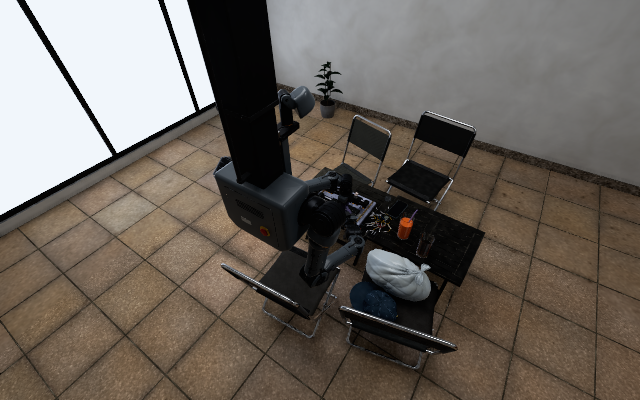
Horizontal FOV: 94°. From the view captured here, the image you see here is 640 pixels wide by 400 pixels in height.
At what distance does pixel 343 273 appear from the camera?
2.15m

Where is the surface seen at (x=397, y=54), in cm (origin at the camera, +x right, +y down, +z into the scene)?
(79.3, -148.9, 308.1)

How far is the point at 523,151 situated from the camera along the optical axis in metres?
2.96

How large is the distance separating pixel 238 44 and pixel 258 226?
0.62 metres

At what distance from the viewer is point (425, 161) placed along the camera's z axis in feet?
10.01

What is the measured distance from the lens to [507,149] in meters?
3.02

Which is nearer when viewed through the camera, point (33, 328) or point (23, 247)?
point (33, 328)

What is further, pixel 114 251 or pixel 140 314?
pixel 114 251

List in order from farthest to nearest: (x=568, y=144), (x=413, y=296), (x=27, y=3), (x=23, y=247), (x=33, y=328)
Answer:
(x=568, y=144) → (x=23, y=247) → (x=27, y=3) → (x=33, y=328) → (x=413, y=296)

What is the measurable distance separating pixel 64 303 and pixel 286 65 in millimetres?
3395

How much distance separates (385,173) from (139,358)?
2376 mm

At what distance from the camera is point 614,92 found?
2.33m

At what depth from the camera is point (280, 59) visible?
3.97 meters

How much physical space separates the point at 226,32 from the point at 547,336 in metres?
2.29

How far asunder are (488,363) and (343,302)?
0.89 meters

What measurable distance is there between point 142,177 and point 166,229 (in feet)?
2.71

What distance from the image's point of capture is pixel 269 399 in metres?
1.61

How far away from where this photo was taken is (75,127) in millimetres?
2640

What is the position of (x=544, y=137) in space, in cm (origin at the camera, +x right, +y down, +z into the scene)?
(207.5, -57.8, 278.1)

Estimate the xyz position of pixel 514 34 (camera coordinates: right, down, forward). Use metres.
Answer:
(1.589, -1.352, 2.459)

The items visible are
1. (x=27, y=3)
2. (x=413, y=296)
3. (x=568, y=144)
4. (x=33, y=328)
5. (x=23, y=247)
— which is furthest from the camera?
(x=568, y=144)

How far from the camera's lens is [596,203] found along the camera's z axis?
258.8cm

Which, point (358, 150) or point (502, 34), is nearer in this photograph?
point (502, 34)
